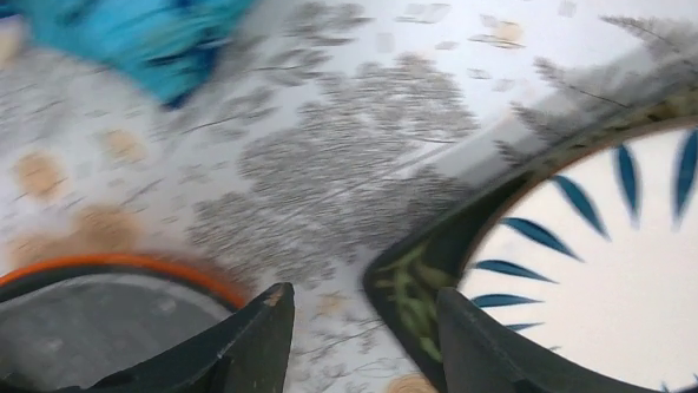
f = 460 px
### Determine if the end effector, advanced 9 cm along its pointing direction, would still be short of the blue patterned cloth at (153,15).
No.

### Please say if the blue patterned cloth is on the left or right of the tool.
left

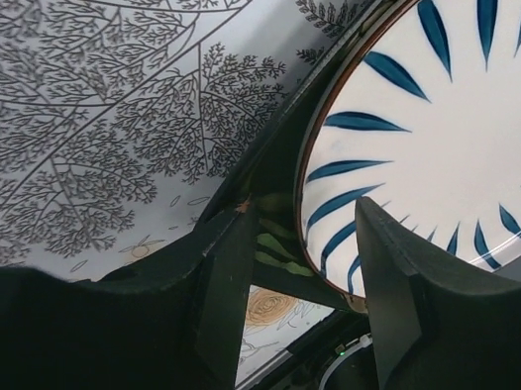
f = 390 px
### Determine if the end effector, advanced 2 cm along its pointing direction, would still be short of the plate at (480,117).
Yes.

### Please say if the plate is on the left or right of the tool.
right

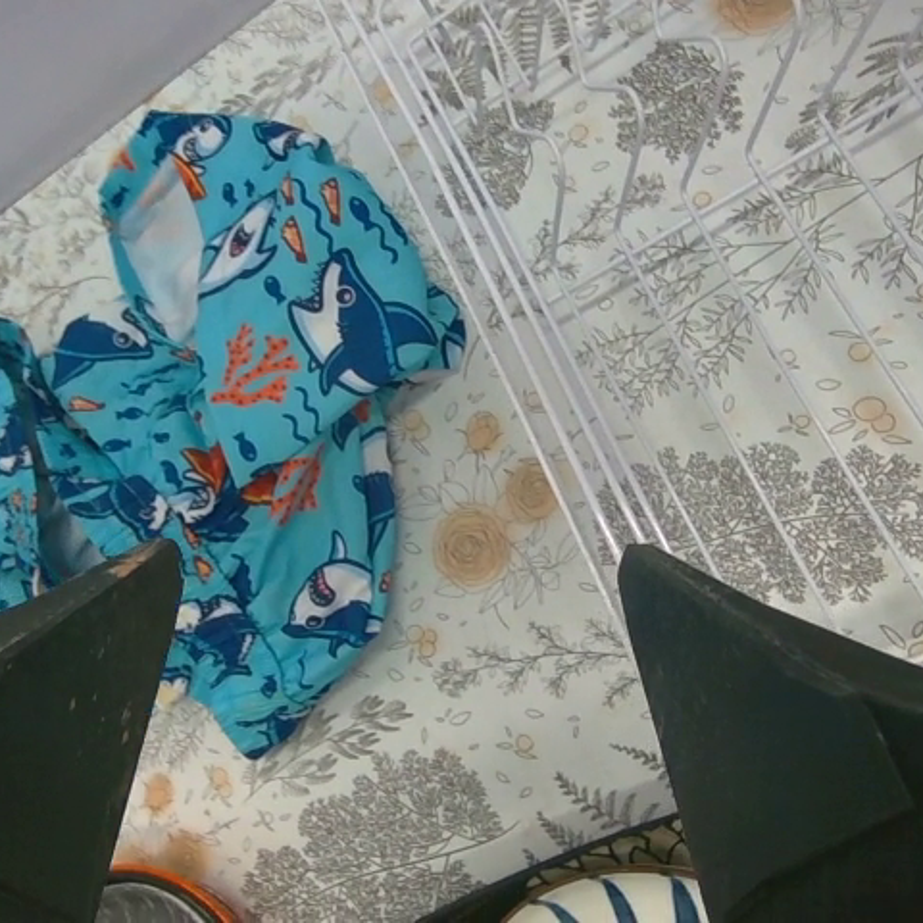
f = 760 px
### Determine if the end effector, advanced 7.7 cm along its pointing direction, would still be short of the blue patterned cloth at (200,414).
Yes.

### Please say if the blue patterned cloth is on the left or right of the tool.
left

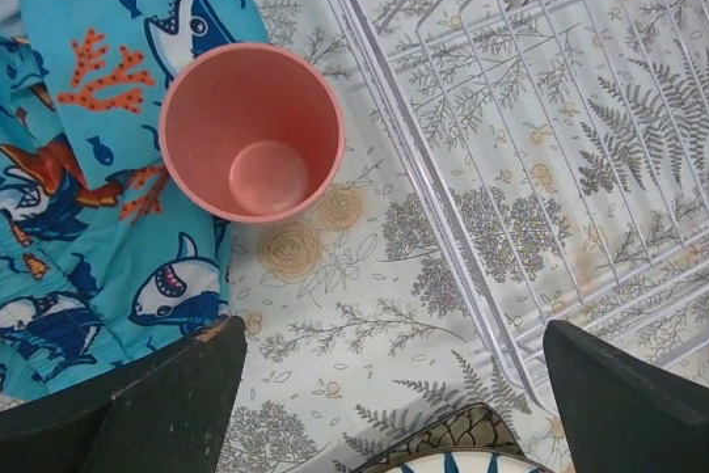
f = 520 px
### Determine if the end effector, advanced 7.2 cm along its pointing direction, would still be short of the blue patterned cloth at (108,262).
Yes.

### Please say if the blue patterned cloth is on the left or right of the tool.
left

